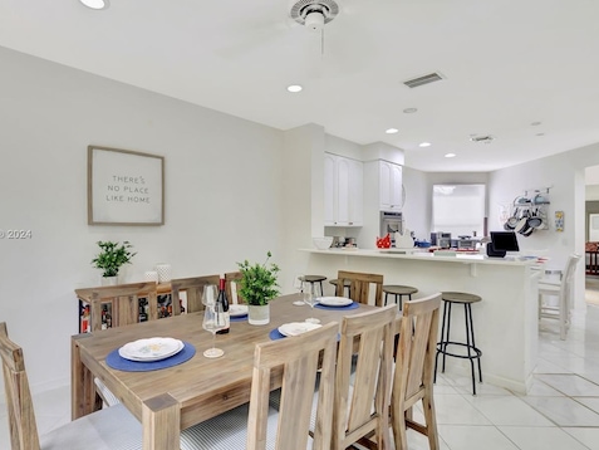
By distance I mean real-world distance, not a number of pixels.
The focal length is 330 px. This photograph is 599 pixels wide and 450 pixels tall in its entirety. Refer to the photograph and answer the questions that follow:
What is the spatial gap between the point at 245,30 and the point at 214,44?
0.98 feet

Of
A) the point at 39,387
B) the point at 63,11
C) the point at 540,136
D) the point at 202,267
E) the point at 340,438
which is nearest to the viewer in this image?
the point at 340,438

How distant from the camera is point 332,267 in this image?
13.4ft

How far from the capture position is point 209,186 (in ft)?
12.1

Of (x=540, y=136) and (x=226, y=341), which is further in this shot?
(x=540, y=136)

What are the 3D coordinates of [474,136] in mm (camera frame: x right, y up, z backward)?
(2440, 1245, -4985)

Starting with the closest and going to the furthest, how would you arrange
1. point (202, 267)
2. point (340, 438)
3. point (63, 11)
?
point (340, 438) → point (63, 11) → point (202, 267)

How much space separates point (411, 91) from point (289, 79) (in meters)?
1.22

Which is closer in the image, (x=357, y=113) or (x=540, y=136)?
(x=357, y=113)

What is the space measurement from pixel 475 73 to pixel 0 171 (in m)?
3.92

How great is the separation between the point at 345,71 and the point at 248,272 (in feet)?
6.60

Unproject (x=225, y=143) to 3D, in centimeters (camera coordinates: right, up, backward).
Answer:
(-89, 95, -388)

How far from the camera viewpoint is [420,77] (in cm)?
309

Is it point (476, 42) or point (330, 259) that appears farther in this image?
point (330, 259)

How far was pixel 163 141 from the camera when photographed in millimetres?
3296

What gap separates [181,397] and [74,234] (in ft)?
7.55

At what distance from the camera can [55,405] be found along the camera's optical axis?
2316 mm

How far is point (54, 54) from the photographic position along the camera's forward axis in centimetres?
250

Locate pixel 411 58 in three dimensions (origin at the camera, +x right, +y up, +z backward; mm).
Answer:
(861, 1304, -2744)

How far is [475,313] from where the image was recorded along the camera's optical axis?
3114 mm

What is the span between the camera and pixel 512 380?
288cm

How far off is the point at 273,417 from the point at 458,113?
12.8 ft

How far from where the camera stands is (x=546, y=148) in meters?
5.92
